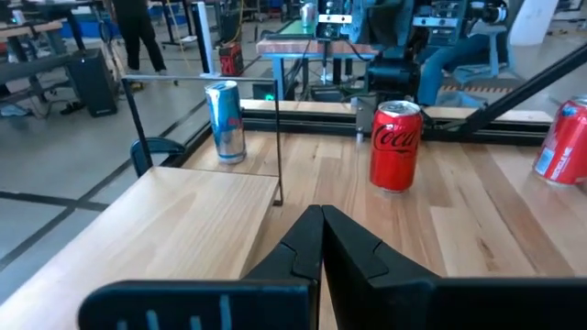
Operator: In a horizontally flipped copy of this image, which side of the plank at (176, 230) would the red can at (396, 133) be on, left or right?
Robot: left
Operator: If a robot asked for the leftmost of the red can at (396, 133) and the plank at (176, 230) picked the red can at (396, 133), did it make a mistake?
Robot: yes
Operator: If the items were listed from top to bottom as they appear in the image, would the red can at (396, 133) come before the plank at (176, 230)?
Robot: yes
